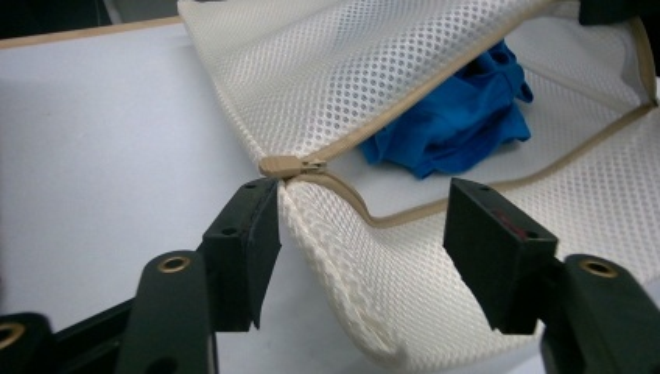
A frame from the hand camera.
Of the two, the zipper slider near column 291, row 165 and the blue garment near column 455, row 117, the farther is the blue garment.
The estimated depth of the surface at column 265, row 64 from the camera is 0.210 meters.
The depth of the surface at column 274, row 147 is 0.146 meters.
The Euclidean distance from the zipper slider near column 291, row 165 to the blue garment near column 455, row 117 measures 0.127 meters.
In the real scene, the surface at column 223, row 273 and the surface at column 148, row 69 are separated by 0.306 meters, point to point.
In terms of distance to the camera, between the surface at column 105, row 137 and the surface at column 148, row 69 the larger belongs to the surface at column 148, row 69.
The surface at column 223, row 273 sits 0.069 meters from the camera.
